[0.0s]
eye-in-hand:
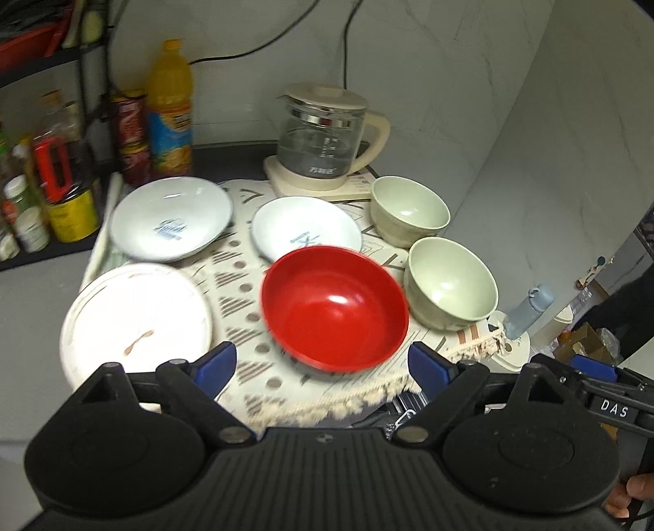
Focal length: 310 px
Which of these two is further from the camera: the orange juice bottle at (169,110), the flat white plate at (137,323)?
the orange juice bottle

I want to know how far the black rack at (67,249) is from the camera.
35.9 cm

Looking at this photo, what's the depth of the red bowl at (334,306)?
38.8 cm

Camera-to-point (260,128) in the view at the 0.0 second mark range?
58.4 cm

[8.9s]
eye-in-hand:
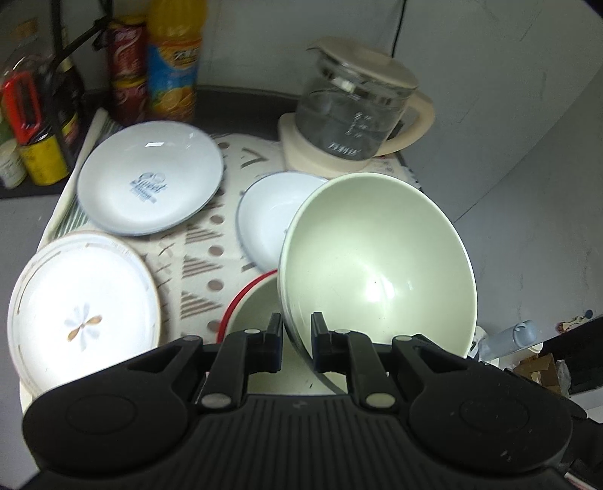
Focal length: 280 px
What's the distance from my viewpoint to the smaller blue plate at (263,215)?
35.9 cm

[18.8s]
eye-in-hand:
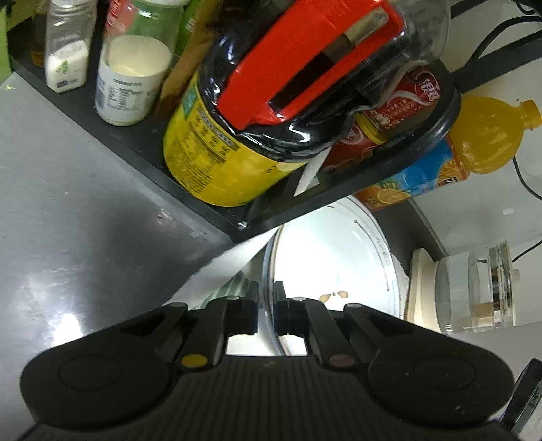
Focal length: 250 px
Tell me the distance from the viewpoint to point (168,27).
11.3 cm

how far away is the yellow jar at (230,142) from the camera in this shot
12.7 cm

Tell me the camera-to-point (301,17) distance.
6.7 cm

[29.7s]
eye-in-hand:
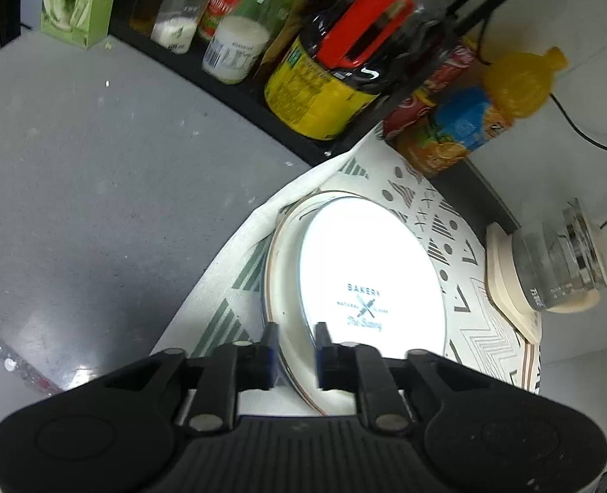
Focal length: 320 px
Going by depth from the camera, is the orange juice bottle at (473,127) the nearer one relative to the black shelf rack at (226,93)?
no

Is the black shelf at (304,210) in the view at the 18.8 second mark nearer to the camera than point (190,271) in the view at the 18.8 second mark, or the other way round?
the black shelf at (304,210) in the view at the 18.8 second mark

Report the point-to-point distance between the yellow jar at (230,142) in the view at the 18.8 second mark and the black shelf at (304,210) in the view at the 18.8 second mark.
5.9 cm

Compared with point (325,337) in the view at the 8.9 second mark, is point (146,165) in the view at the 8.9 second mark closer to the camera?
no

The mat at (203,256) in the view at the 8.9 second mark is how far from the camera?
31.3 cm

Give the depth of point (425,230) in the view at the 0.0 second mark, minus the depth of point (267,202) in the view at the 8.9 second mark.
9.7 cm

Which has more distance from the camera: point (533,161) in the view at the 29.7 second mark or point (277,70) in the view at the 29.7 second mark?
point (533,161) in the view at the 29.7 second mark

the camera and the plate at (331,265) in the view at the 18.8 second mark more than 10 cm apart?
yes

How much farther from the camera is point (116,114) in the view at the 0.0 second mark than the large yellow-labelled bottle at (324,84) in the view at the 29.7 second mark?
12.6 cm

